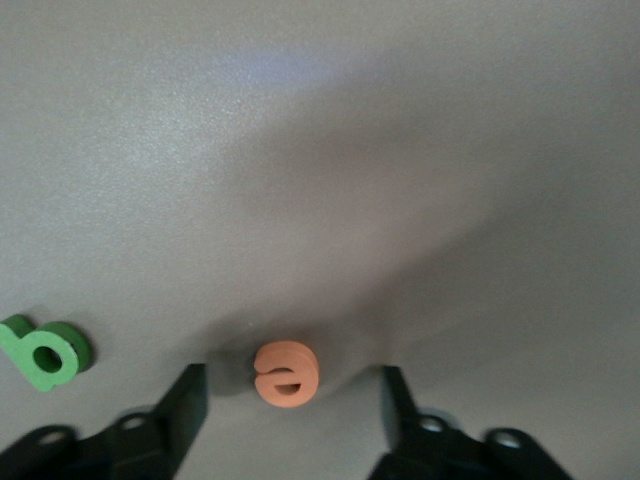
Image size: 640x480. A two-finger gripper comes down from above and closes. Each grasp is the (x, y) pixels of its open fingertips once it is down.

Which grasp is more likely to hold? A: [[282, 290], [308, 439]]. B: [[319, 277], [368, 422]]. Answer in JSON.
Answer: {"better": "A", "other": "misses"}

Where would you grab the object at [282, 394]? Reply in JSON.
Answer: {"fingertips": [[226, 359], [344, 380]]}

